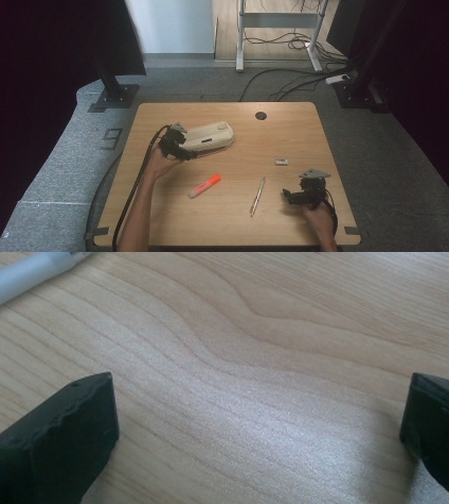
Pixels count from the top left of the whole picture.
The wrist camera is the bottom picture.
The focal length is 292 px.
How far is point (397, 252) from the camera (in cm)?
13.4
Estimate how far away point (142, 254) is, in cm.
13.4
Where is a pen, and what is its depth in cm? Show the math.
Location: (15, 271)
Opposite edges: (14, 263), (27, 289)
Size in pixels = sqrt((27 - 14)^2 + (289 - 263)^2) = 29 px
True size: about 1.2 cm
Distance = focal length * true size / size in pixels = 292 * 1.2 / 29 = 12.1 cm
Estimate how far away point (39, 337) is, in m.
0.115
